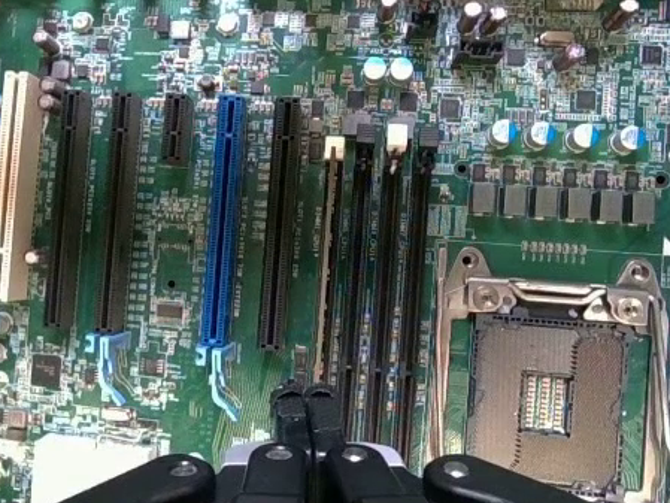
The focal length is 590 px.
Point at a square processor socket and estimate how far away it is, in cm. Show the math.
Position in the image: (548, 376)
Opposite edges: (471, 398), (619, 409)
Span in the image = √((619 − 471)² + (409 − 398)²) = 148 px
Real span ≈ 4.8 cm
Depth = focal length × real span / span in the image = 590 × 4.8 / 148 = 19.1 cm
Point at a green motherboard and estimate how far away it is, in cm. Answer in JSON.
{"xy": [431, 235], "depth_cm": 20.9}
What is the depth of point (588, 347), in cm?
19.8
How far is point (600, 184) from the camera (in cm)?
20.1
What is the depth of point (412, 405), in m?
0.20
